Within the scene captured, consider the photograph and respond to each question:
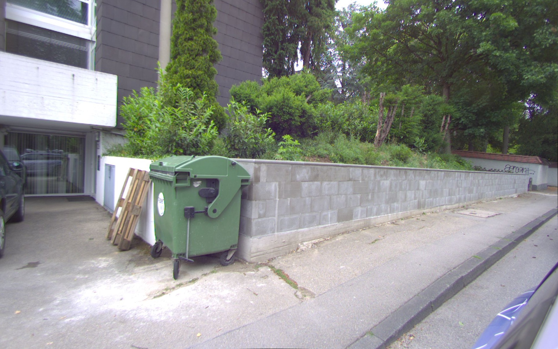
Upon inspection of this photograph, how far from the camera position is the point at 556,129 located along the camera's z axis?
20.2 m

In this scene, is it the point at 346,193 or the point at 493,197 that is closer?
the point at 346,193

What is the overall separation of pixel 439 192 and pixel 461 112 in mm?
11765

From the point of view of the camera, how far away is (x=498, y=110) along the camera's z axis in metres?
16.8

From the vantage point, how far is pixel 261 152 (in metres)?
5.93

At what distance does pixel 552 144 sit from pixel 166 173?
2634 cm

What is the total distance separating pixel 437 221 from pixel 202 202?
19.2 feet

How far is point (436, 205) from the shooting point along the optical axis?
8347 mm

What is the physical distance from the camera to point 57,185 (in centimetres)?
935

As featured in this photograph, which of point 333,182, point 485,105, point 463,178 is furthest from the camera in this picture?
point 485,105

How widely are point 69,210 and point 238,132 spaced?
482 cm

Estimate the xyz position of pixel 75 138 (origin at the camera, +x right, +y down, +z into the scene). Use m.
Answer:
(-6.62, -1.04, 9.56)

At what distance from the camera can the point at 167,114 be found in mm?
4703

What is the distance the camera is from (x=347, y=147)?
8.48m

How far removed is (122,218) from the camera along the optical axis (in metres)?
4.63

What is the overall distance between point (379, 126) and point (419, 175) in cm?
412

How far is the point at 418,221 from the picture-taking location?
6754mm

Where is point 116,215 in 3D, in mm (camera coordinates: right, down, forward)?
(-2715, 733, 4918)

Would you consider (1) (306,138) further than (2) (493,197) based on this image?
No

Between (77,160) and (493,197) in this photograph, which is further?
(493,197)

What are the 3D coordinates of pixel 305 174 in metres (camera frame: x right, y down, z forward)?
(0.50, 0.05, 4.73)

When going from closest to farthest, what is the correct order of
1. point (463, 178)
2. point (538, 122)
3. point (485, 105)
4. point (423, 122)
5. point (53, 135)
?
1. point (53, 135)
2. point (463, 178)
3. point (423, 122)
4. point (485, 105)
5. point (538, 122)

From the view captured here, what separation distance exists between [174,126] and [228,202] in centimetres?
190
